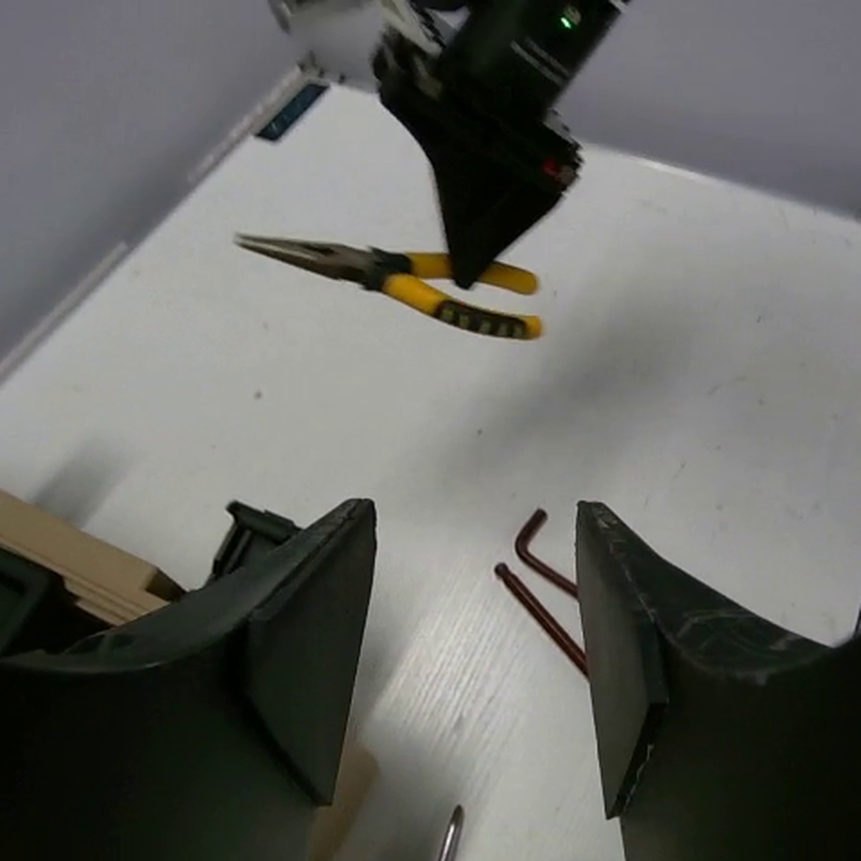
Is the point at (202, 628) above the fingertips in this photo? No.
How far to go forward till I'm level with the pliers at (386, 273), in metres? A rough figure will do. Still 0.21 metres.
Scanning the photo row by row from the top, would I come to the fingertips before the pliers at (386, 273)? No.
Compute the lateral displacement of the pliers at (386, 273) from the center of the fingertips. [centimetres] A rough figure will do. Roughly 5 centimetres to the left for the pliers at (386, 273).
